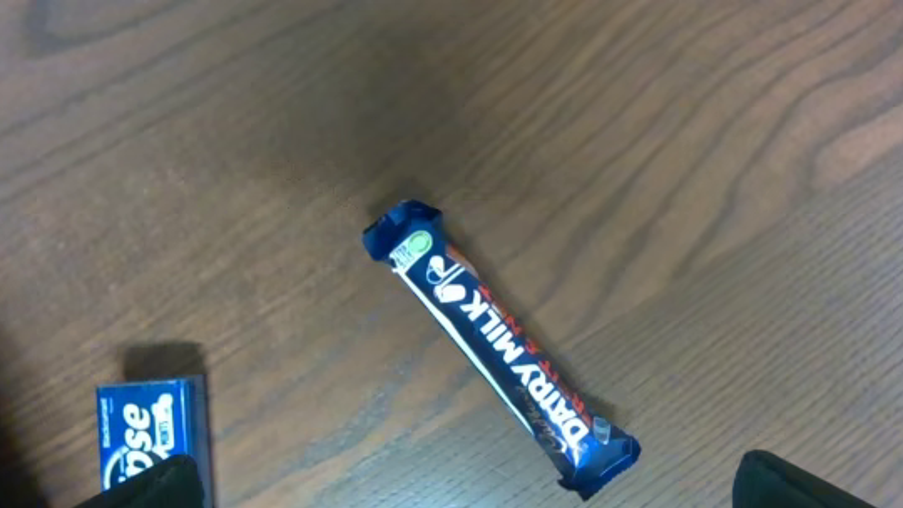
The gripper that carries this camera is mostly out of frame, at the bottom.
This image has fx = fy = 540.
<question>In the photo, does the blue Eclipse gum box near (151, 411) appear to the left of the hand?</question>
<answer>Yes</answer>
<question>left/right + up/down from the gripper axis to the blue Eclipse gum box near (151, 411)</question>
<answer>Left: 0.130 m, then down: 0.066 m</answer>
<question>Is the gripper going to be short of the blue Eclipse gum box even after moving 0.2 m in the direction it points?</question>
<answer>No</answer>
